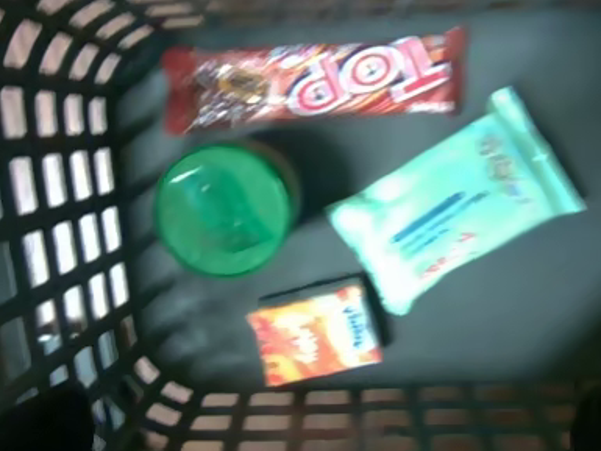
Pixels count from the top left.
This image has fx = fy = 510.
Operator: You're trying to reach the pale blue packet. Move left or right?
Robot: Right
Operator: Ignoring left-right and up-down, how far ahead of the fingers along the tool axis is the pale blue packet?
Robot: 0.209 metres
